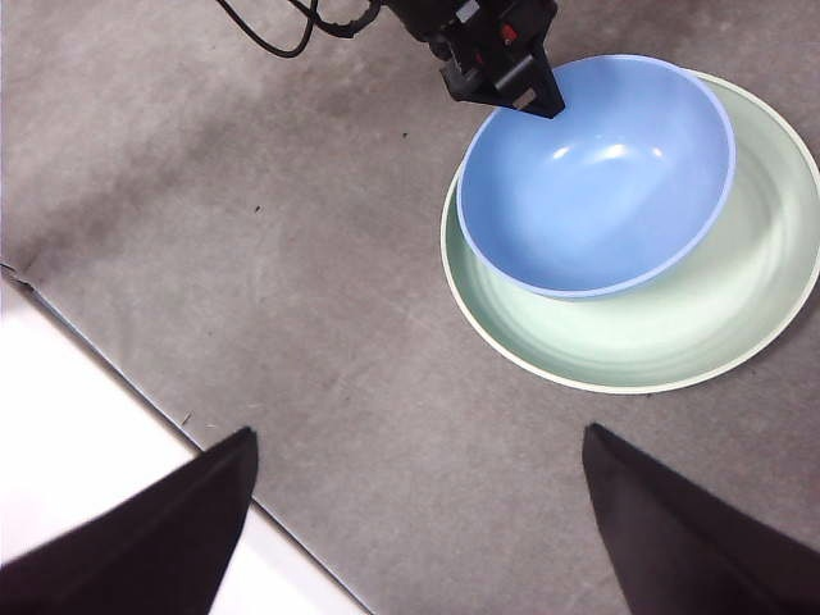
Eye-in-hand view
Input: How far does the arm still need to advance before the fingertips are even with the green plate at pixel x=684, y=327?
(A) 179 millimetres
(B) 295 millimetres
(C) 109 millimetres
Output: (A)
Input: The gripper should point straight at the blue bowl at pixel x=584, y=201. How far must it move in each in-plane direction?
(A) 99 millimetres to the right, then 5 millimetres up
(B) 99 millimetres to the left, then 5 millimetres up
Output: (A)
Input: Is the green plate at pixel x=684, y=327 rightward of where the gripper currently is?
(A) Yes
(B) No
Output: (A)
Input: What is the distance between the camera and the blue bowl at pixel x=584, y=201?
(A) 502 millimetres
(B) 348 millimetres
Output: (B)
